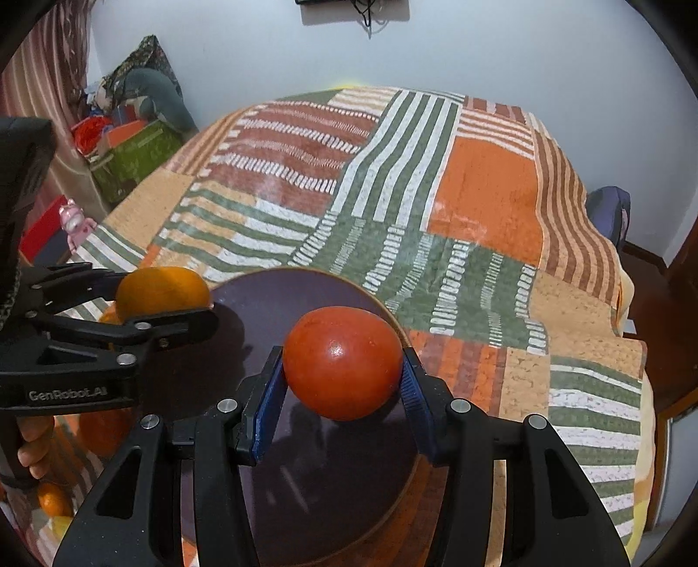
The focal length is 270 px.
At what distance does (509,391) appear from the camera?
129 millimetres

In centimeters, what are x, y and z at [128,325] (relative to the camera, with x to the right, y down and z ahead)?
(-9.1, 1.5, 8.7)

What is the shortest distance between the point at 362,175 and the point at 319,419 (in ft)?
0.793

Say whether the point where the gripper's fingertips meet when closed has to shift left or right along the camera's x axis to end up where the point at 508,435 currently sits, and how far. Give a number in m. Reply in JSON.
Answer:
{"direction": "right", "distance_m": 0.049}

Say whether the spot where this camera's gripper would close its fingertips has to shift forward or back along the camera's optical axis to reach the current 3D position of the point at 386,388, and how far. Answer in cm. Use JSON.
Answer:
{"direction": "back", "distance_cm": 3.6}

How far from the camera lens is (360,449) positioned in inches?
4.50

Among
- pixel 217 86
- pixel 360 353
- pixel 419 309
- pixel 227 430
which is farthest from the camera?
pixel 217 86

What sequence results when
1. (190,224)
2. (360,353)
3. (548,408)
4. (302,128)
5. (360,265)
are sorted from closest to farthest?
(360,353), (548,408), (360,265), (190,224), (302,128)

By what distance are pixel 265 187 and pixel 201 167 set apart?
12.0 centimetres

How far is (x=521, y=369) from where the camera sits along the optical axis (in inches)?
5.33

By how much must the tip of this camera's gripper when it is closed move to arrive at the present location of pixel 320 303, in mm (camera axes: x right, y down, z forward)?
(-15, -27, 42)

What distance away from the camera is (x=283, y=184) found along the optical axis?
0.938 ft

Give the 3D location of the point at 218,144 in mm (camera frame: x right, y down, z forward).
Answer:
(-177, -208, 318)

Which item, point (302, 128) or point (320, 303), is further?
point (302, 128)

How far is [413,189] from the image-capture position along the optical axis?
0.250 m

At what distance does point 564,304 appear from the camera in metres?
0.187

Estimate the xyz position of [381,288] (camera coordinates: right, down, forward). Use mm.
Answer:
(33, -1, 223)

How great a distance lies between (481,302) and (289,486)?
200mm

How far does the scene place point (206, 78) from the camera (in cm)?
89.5

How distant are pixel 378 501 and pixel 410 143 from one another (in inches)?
13.62

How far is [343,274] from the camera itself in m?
0.236

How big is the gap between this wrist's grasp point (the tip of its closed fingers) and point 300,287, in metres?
0.070

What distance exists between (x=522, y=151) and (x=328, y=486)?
40.5 centimetres

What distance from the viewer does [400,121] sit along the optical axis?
315 millimetres

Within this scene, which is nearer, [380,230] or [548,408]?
[548,408]

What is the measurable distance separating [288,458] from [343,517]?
0.045 meters

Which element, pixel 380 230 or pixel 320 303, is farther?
pixel 380 230
